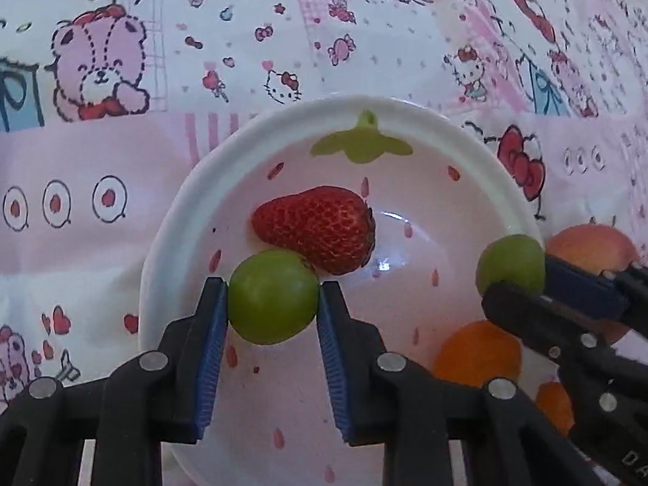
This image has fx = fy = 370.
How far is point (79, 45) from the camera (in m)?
0.14
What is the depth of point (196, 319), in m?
0.10
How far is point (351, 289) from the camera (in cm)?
16.3
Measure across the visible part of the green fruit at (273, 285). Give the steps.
True span ~ 3.2 cm
Endpoints: (273, 249), (273, 344)
Span in the image = 344 - 249 = 95 px
